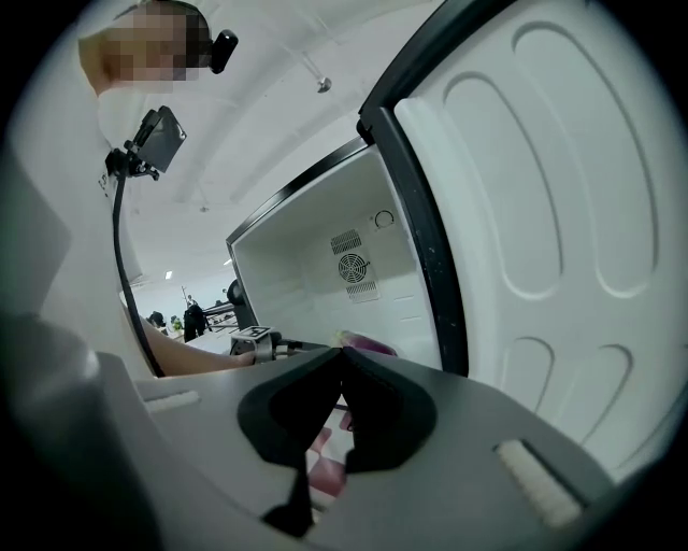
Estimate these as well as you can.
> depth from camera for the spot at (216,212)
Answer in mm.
3427 millimeters.
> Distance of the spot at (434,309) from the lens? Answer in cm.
14 centimeters.
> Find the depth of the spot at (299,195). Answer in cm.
23 centimeters.
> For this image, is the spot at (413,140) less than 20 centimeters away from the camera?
Yes.
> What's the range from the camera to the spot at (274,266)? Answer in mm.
431 millimeters.
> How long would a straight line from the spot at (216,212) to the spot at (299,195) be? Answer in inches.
189 inches.
